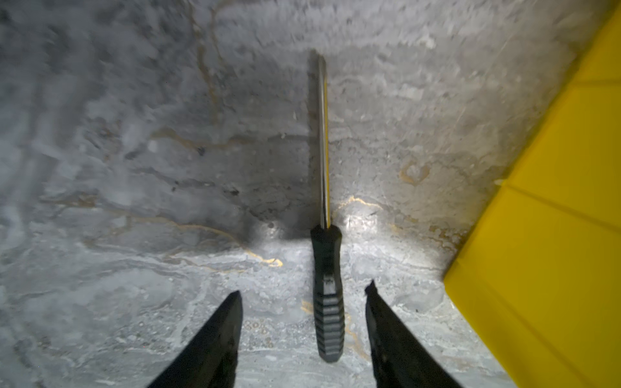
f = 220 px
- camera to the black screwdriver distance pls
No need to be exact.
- Approximately 0.11 m.
